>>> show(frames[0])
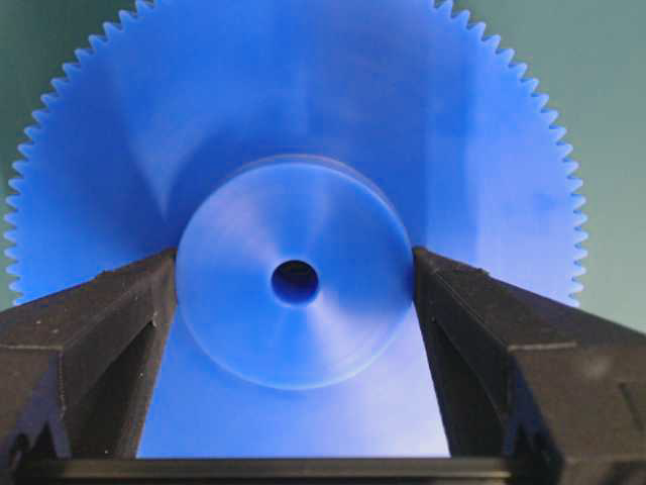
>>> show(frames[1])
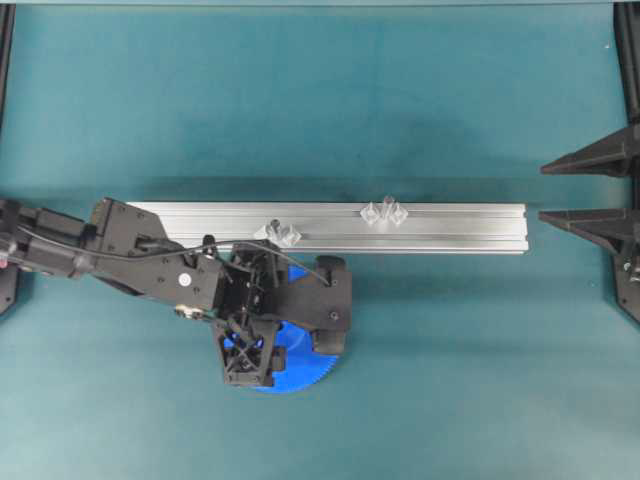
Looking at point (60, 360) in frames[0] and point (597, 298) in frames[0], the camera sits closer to point (60, 360) in frames[0].
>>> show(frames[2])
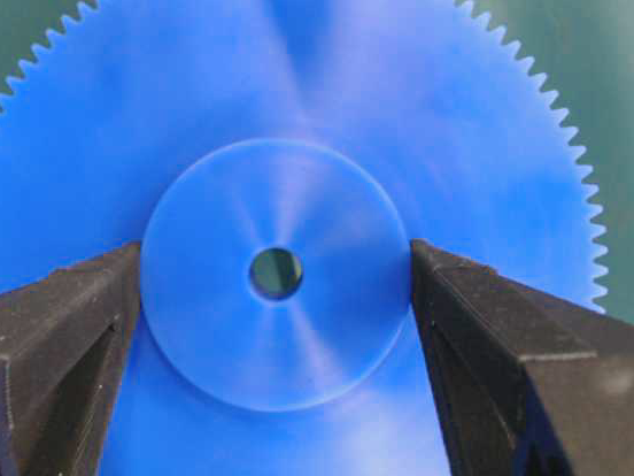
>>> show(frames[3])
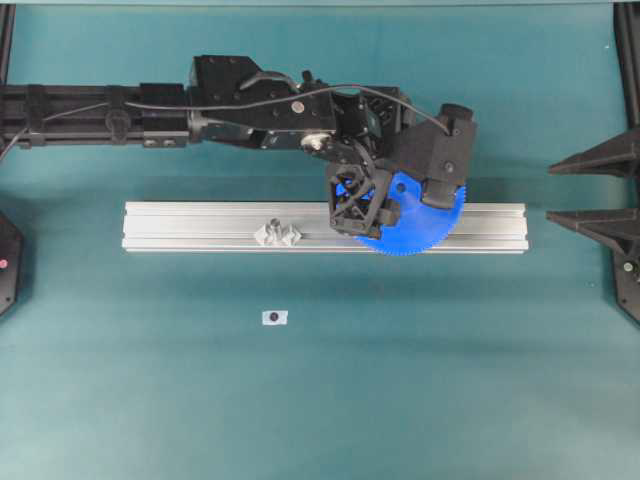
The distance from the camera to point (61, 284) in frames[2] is 0.131 m.
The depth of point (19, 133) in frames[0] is 0.187 m.
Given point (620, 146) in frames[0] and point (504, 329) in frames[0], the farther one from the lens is point (620, 146) in frames[0].
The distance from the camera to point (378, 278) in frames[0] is 0.161 m.
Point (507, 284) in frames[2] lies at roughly 0.129 m from the camera.
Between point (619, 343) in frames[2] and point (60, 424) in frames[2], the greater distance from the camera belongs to point (60, 424) in frames[2].
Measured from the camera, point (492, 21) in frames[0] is 0.182 m away.
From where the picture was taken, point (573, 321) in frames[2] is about 0.109 m away.
